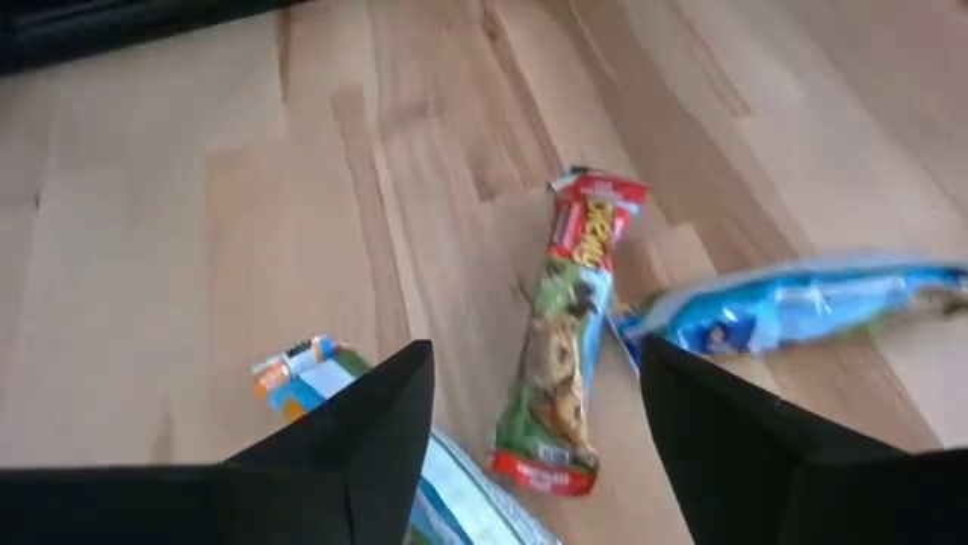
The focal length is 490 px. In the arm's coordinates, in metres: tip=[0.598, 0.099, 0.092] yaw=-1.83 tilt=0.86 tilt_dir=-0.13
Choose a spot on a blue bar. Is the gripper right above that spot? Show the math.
Blue bar: at (802, 309)
Going straight down, the gripper lands at: (551, 422)
Error right in the picture ≈ 0.093 m
Error up in the picture ≈ 0.038 m
Picture right, in the arm's axes = (cos(yaw), sin(yaw)) = (cos(-1.83), sin(-1.83)) = (-0.256, -0.967)
Picture up, in the arm's axes = (-sin(yaw), cos(yaw)) = (0.967, -0.256)
Move = error right × picture right + error up × picture up = 0.093 × (-0.256, -0.967) + 0.038 × (0.967, -0.256) = (0.013, -0.100) m
New position = tip + move = (0.598, 0.099) + (0.013, -0.100) = (0.611, -0.001) m
Length of the move = √(0.013² + (-0.100)²) = 0.101 m
Lined up (within 0.02 m)? 0.101 ≥ 0.02, so no
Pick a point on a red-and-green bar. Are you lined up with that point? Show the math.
Red-and-green bar: at (567, 341)
Going straight down, the gripper lands at: (551, 422)
Error right in the picture ≈ 0.007 m
Error up in the picture ≈ 0.028 m
Picture right, in the arm's axes = (cos(yaw), sin(yaw)) = (cos(-1.83), sin(-1.83)) = (-0.256, -0.967)
Picture up, in the arm's axes = (-sin(yaw), cos(yaw)) = (0.967, -0.256)
Move = error right × picture right + error up × picture up = 0.007 × (-0.256, -0.967) + 0.028 × (0.967, -0.256) = (0.025, -0.014) m
New position = tip + move = (0.598, 0.099) + (0.025, -0.014) = (0.623, 0.085) m
Length of the move = √(0.025² + (-0.014)²) = 0.029 m
Lined up (within 0.02 m)? 0.029 ≥ 0.02, so no
